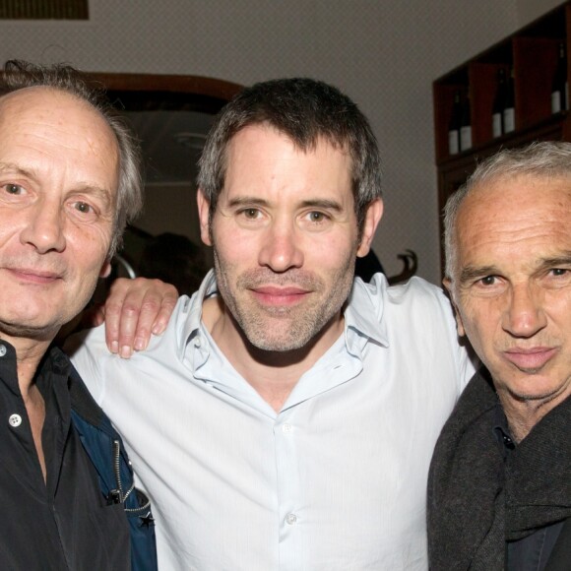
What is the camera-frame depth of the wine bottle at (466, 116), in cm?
417.6
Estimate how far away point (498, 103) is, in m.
3.895
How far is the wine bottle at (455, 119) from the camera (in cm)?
435.9
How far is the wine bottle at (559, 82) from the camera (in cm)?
334.4
